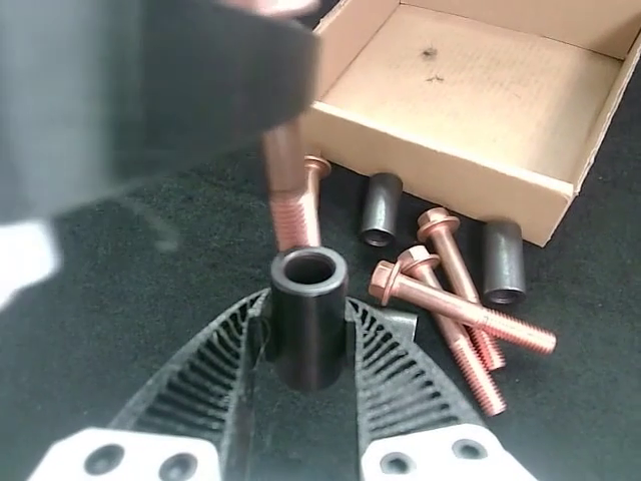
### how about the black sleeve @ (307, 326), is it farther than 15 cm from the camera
Nope

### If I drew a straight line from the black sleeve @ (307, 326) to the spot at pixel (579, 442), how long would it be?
12.8 cm

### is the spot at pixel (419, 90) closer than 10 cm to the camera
Nope

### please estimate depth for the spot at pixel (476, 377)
18.1 cm

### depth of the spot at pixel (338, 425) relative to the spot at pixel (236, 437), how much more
10.1 cm

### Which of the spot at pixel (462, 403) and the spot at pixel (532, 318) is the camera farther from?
The spot at pixel (532, 318)

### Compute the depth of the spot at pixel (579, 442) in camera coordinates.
17.1 cm

